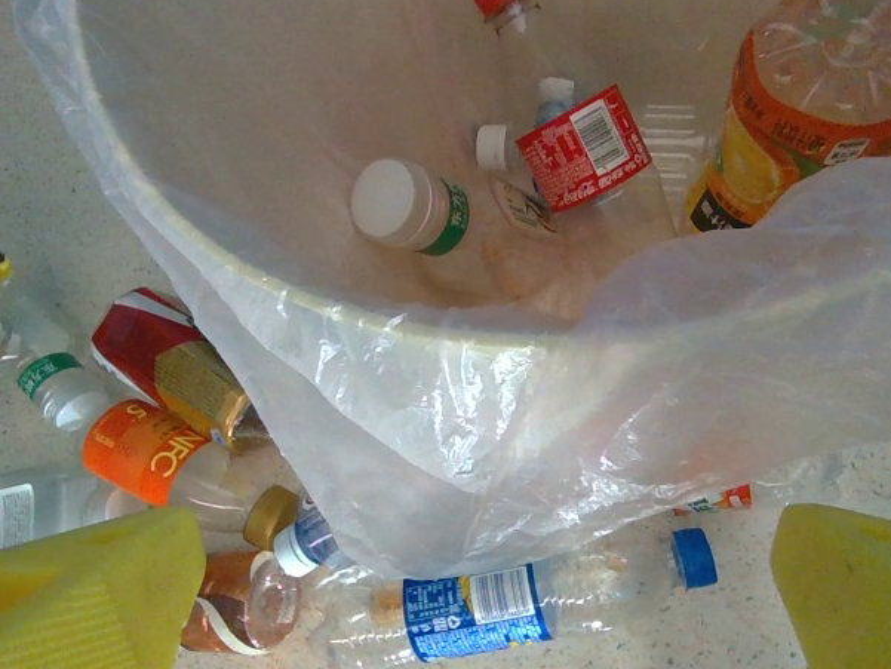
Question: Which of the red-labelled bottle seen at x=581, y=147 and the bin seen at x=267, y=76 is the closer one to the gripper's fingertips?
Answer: the bin

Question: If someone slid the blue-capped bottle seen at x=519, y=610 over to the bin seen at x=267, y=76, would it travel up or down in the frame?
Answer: up

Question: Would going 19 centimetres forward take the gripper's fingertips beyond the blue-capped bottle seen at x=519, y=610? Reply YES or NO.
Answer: YES

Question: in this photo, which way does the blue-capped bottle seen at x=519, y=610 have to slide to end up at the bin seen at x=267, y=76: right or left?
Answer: left

